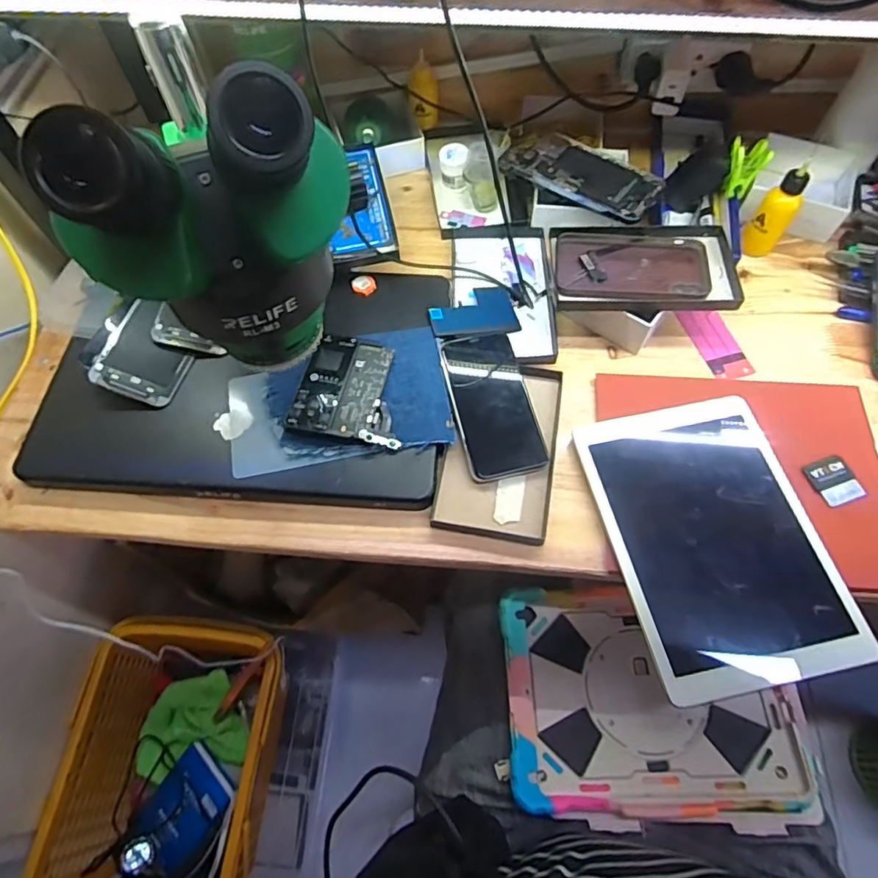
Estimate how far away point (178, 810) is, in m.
0.783
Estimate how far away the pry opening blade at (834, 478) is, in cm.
49.0
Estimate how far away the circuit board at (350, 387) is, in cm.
52.1
